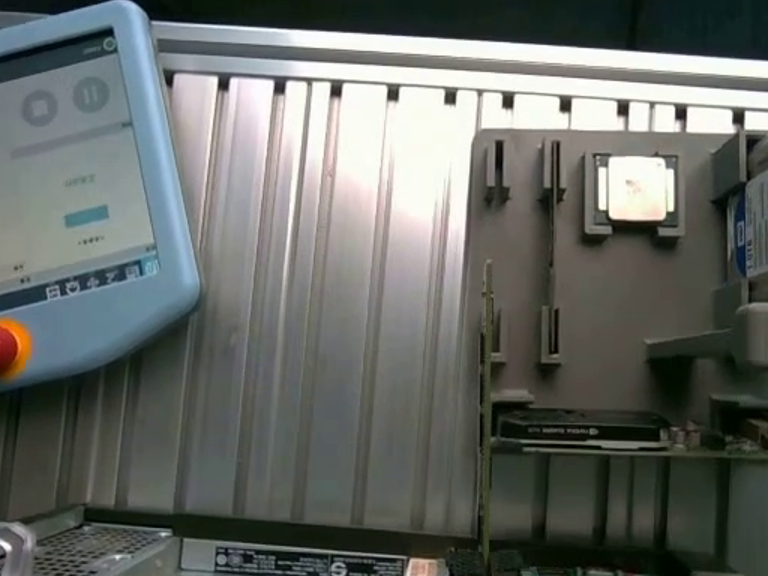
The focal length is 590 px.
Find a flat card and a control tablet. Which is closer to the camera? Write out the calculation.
Flat card: pixel (578, 426), depth ≈ 31.1 cm
Control tablet: pixel (69, 171), depth ≈ 37.0 cm
Depths: 31.1 < 37.0
Answer: flat card
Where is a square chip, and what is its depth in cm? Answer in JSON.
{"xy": [635, 192], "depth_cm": 38.0}
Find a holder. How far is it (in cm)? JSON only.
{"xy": [623, 315], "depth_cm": 38.7}
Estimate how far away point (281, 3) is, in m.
1.30
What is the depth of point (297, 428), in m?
0.39
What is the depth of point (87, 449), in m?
0.39
